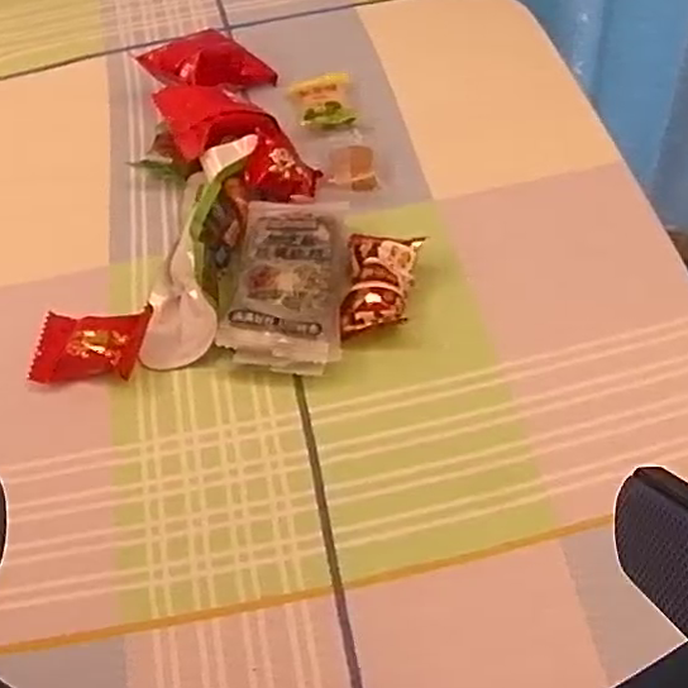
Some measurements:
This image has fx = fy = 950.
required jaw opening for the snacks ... 1.9 in.
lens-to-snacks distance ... 15.7 in.
